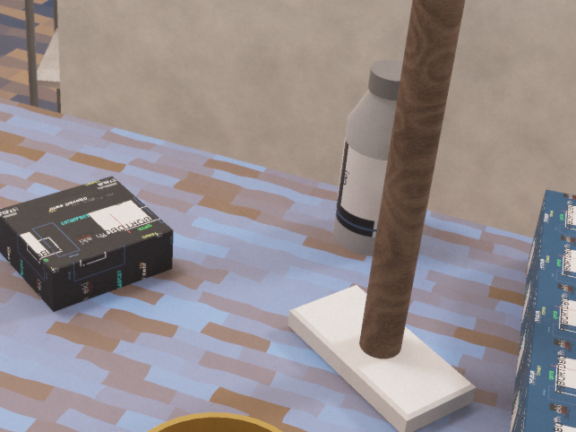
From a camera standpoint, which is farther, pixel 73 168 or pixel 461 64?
pixel 461 64

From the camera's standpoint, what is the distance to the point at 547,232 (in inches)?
25.51

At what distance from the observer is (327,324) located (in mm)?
622

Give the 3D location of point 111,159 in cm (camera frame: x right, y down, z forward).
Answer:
(-12.7, -4.0, 78.2)

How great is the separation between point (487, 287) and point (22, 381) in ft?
0.961

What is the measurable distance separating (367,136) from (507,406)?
0.183 metres

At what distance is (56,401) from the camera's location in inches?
22.59

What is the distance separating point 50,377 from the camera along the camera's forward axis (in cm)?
58.8

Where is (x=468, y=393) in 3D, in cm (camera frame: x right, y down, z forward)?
(9.8, 9.6, 58.7)

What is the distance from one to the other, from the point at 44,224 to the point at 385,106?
8.57 inches

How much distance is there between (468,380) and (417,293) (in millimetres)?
96

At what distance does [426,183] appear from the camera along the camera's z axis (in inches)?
21.30

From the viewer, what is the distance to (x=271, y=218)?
28.99 inches

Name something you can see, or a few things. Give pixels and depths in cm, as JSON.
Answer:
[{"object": "box", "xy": [83, 242], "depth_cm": 64.2}]

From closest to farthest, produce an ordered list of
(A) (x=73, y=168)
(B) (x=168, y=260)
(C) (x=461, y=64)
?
(B) (x=168, y=260) < (A) (x=73, y=168) < (C) (x=461, y=64)

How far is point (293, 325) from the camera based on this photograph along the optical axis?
0.634m

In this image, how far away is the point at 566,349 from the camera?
557mm
